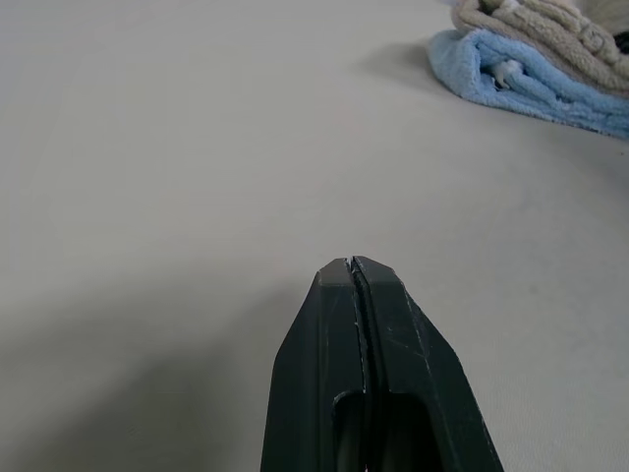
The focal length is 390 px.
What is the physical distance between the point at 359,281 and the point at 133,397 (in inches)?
2.66

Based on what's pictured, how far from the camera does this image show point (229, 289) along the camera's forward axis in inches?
4.99

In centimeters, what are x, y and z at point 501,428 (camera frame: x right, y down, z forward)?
(5.4, 5.6, 11.1)

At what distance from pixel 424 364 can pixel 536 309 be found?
0.359 feet

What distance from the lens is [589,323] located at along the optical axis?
14.6 cm

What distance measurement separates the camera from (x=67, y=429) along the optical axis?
0.092 metres

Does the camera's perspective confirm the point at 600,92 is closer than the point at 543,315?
No

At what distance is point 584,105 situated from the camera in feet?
0.982

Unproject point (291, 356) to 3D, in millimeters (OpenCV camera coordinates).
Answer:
(-4, 20, 65)

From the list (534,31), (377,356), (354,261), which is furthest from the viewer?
(534,31)

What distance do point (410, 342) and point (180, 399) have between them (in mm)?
66

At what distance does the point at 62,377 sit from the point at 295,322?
0.072m

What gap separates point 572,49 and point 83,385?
14.32 inches

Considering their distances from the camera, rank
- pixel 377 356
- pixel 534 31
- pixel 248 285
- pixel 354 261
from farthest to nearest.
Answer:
pixel 534 31, pixel 248 285, pixel 354 261, pixel 377 356

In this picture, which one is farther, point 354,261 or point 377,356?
point 354,261

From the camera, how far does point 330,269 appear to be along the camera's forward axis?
0.086 metres

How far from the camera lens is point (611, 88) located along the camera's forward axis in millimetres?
291

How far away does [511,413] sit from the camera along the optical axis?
115mm

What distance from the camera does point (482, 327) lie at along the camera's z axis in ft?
0.447

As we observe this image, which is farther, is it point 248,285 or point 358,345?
point 248,285

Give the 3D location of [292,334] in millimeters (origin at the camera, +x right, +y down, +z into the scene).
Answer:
(-4, 17, 69)

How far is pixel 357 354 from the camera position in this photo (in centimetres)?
6.3
